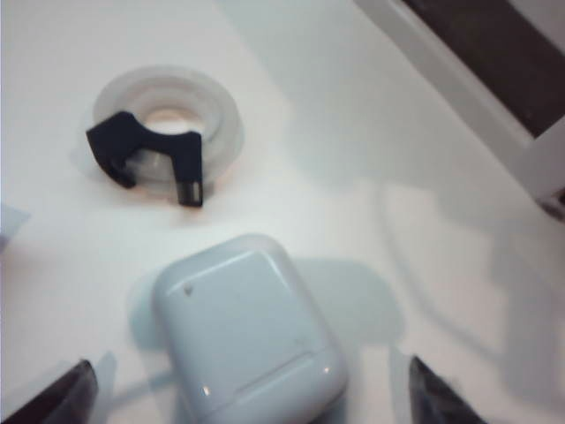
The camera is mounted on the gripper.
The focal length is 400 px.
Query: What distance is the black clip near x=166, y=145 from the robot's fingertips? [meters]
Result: The black clip near x=166, y=145 sits 0.077 m from the gripper's fingertips.
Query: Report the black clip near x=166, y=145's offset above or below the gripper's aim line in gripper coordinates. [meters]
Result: The TCP, moving up or down in the end effector's frame to center on the black clip near x=166, y=145, needs to go 0.035 m up.
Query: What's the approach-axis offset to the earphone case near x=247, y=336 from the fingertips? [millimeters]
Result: Looking down the gripper's axis, the fingertips are behind the earphone case near x=247, y=336 by 11 mm.
